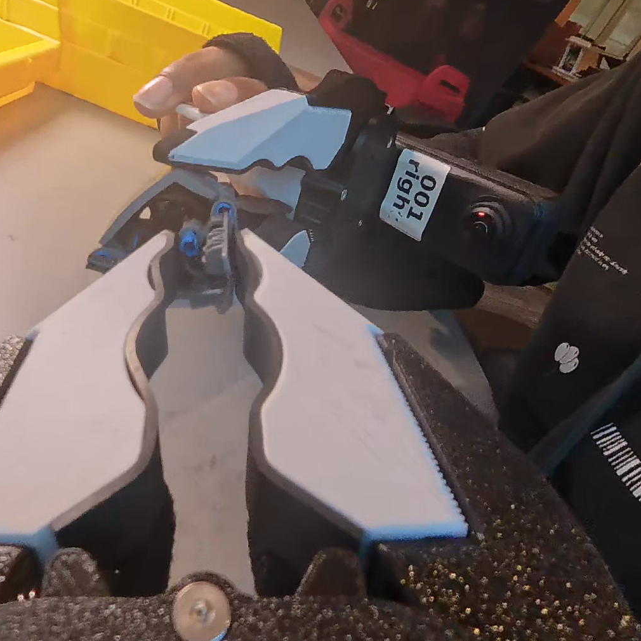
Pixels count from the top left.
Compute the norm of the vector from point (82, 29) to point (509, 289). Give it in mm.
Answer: The distance is about 472 millimetres.
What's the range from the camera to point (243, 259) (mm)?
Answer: Estimated at 123 millimetres.
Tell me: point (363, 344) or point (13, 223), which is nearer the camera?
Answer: I'd say point (363, 344).
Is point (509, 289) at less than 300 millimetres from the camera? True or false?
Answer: False
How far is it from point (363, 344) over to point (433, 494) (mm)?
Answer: ~31 millimetres
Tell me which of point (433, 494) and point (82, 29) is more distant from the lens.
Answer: I'd go with point (82, 29).
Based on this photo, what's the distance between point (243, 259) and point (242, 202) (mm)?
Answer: 116 millimetres
